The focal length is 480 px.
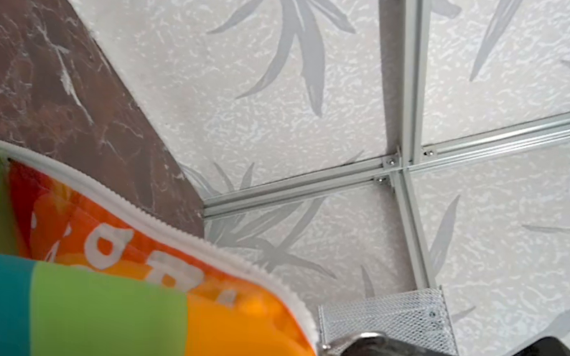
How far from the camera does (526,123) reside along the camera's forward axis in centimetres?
93.0

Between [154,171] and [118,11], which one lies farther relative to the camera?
[154,171]

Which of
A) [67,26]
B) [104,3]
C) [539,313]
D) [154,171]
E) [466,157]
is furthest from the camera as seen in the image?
[466,157]

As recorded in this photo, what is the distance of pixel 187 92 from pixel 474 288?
544 millimetres

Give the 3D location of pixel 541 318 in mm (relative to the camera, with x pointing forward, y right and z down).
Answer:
(792, 380, 206)

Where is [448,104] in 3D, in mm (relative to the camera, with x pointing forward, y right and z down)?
(869, 251, -101)

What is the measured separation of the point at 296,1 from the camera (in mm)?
669

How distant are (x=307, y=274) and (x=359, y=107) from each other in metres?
0.283

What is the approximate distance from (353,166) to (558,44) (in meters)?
0.334

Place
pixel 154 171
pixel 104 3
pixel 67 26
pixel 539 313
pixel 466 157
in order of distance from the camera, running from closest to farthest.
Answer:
pixel 67 26 < pixel 104 3 < pixel 154 171 < pixel 539 313 < pixel 466 157

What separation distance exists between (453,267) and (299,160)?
0.314 metres

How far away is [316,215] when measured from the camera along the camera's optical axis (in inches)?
37.41

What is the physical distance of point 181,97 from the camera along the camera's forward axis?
76.1cm

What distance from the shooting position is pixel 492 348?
30.73 inches

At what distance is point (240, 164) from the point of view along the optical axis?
914 mm

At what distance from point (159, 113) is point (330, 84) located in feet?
0.884

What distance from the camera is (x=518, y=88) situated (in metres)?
0.864

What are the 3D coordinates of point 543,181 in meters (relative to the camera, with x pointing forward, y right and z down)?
(0.902, 0.415, 0.016)

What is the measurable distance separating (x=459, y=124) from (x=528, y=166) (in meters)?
0.134

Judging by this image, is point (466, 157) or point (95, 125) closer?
point (95, 125)

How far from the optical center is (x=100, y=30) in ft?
2.101

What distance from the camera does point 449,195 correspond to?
0.920 metres

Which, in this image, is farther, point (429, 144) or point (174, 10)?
point (429, 144)
